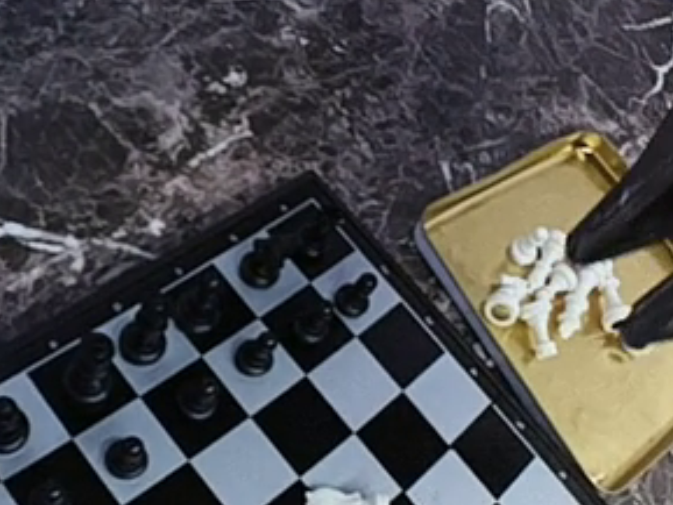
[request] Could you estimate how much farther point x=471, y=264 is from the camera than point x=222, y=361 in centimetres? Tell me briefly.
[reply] Around 9.3 cm, I think.
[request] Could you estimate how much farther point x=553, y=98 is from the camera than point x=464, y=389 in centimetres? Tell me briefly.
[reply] Around 16.0 cm, I think.
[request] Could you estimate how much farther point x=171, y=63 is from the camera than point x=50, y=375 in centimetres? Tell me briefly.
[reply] Around 12.4 cm, I think.
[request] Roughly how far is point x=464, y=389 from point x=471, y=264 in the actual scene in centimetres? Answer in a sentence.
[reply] It comes to 8.0 cm.
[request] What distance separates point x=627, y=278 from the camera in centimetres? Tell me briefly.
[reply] Looks like 45.1 cm.
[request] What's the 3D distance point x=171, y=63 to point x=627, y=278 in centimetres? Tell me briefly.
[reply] Straight line: 28.8 cm.
